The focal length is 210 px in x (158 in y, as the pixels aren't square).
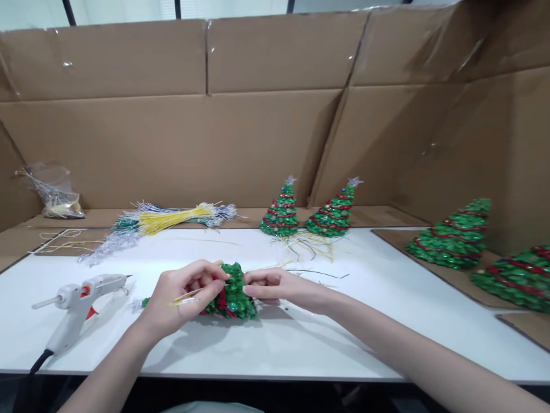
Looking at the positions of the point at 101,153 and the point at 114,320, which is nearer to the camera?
the point at 114,320

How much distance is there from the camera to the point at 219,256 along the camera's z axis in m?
0.440

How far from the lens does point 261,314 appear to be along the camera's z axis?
0.318 metres

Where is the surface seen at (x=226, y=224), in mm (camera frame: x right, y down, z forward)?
(-136, 67, 594)

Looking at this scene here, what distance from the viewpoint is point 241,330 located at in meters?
0.283

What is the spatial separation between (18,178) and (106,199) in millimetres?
270

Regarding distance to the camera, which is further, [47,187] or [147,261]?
[47,187]

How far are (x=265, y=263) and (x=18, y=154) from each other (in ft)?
2.737

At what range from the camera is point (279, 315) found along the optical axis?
32.5cm

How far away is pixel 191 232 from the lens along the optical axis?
53.2cm

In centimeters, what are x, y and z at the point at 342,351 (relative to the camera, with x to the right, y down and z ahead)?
(8.1, 24.2, 29.3)

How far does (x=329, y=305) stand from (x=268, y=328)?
0.099 m

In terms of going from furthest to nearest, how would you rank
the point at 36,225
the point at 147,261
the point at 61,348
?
the point at 36,225
the point at 147,261
the point at 61,348

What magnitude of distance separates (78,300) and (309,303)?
0.293 meters

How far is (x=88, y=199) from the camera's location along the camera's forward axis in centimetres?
57.0

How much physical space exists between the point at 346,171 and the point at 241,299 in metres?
0.666

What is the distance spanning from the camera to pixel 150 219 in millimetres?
503

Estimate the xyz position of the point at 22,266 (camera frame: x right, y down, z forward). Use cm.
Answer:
(-50.9, 16.6, 27.6)

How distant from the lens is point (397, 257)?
1.809ft

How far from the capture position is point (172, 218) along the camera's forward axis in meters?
0.537

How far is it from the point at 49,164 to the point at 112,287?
621 millimetres

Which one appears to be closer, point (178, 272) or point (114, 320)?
point (178, 272)

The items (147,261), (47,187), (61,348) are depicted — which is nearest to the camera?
(61,348)
